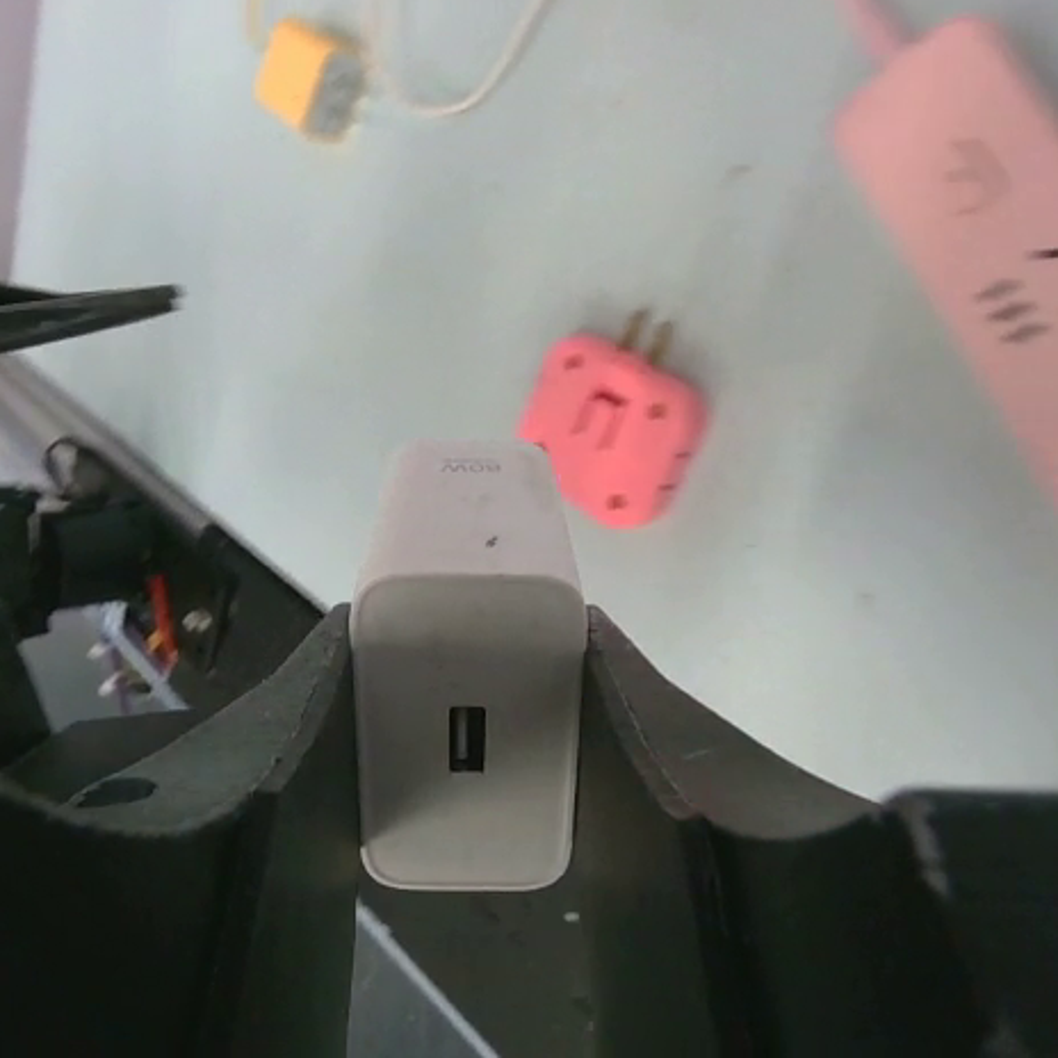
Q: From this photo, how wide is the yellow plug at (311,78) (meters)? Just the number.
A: 0.049
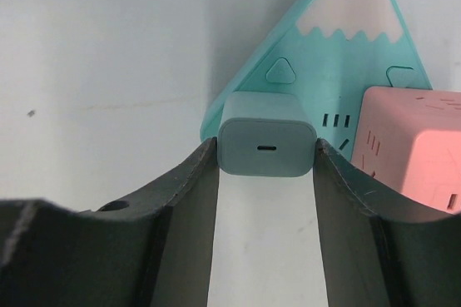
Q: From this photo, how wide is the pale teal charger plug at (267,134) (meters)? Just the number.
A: 0.042
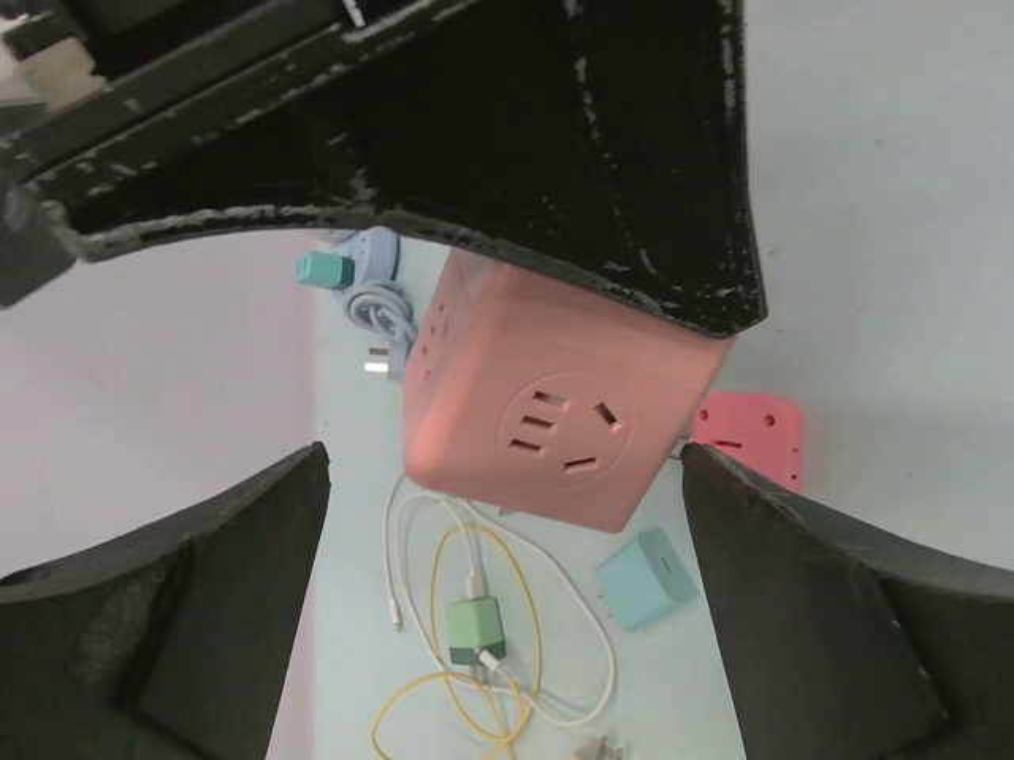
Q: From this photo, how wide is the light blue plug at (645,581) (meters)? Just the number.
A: 0.047
